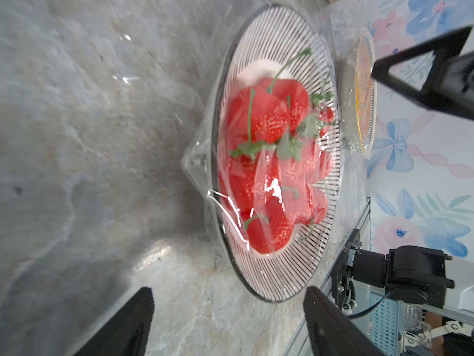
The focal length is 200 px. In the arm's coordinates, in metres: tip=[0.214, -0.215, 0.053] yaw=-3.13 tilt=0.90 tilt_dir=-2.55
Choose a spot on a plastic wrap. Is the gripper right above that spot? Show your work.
Plastic wrap: at (262, 156)
Going straight down, the gripper lands at: (181, 266)
Gap right in the image ≈ 0.036 m
Gap up in the image ≈ 0.064 m
Image right, in the arm's axes = (cos(yaw), sin(yaw)) = (cos(-3.13), sin(-3.13)) = (-1.000, -0.012)
Image up, in the arm's axes = (-sin(yaw), cos(yaw)) = (0.012, -1.000)
Move = gap right · image right + gap up · image up = 0.036 · (-1.000, -0.012) + 0.064 · (0.012, -1.000) = (-0.035, -0.064) m
Target = tip + move = (0.214, -0.215) + (-0.035, -0.064) = (0.179, -0.279) m
Distance to move = √((-0.035)² + (-0.064)²) = 0.073 m
Lined up (within 0.02 m)? 0.073 ≥ 0.02, so no
